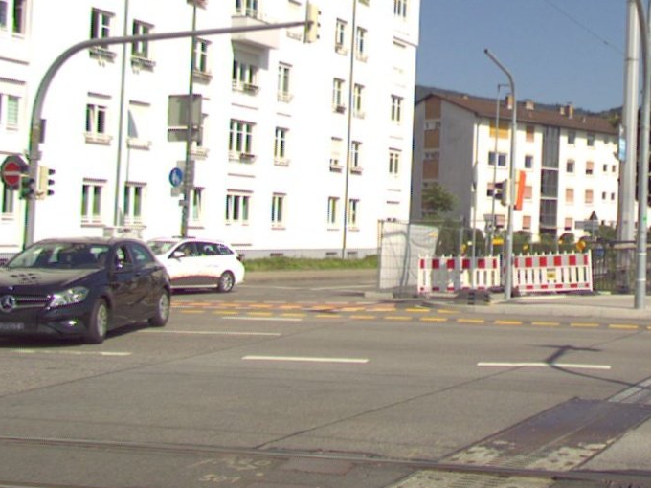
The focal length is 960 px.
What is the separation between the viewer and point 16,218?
31507 millimetres

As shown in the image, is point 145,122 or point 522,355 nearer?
point 522,355

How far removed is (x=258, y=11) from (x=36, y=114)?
492 inches

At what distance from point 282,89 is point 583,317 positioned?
25752 millimetres

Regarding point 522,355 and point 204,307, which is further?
point 204,307

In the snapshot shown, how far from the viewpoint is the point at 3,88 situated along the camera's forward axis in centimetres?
3088

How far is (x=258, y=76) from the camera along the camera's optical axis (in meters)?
41.1

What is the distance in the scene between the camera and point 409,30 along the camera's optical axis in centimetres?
5202

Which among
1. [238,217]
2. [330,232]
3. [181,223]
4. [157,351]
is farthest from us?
[330,232]

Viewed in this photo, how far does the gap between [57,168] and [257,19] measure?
12255 millimetres

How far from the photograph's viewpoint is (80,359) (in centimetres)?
1263

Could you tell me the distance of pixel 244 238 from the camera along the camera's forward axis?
41.1m

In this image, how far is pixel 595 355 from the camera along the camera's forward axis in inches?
508

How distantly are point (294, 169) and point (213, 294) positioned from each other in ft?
59.1

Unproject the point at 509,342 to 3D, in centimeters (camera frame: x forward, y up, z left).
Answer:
(1524, -154, -298)

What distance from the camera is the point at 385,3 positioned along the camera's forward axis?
49.6 meters

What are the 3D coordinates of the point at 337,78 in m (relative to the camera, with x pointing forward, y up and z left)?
(46.08, 7.75, -0.65)

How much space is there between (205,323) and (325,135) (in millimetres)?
27785

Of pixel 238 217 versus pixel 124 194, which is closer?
pixel 124 194

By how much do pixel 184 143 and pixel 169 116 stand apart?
5.74 m

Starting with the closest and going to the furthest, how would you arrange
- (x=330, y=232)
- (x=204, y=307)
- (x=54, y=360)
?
(x=54, y=360), (x=204, y=307), (x=330, y=232)

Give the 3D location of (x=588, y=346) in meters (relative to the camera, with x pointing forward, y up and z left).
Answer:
(14.59, -1.57, -4.10)

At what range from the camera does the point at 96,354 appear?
43.7 feet
